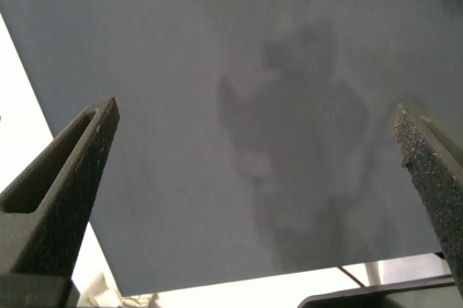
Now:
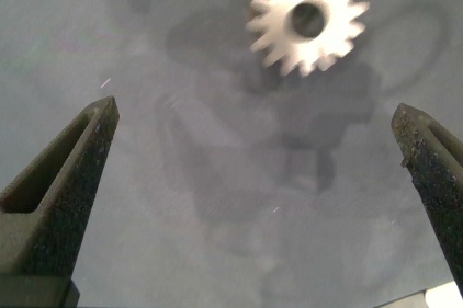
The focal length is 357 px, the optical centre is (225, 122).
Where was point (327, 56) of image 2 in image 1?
out of view
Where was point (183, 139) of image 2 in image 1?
[371, 40]
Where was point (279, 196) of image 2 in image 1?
[416, 104]
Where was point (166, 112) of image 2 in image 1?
[368, 18]
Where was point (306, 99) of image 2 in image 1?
[457, 32]
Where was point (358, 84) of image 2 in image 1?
out of view
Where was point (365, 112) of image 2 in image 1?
out of view
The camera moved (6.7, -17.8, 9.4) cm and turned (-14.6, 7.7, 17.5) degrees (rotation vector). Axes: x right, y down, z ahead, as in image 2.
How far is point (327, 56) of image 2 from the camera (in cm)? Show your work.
Same point in image 1: out of view, so can't triangulate
Depth by eye ≈ 13.8 cm
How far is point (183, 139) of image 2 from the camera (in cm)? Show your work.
Same point in image 1: (371, 40)
Lens distortion: small
Without the rotation = (371, 40) rotated by (14.6, -7.7, -17.5) degrees = (284, -94)
Shift in y = -94 − 139 = -233 px
Pixels from centre = -94 − 122 = -216 px
Depth = (focal length × move down − pixels from centre × move ahead) ÷ shift = (357 × (-17.8) − (-216) × 9.4) ÷ (-233) = (-6354.6 − (-2030.4)) ÷ (-233) = -4324.2 ÷ (-233) = 18.6 cm
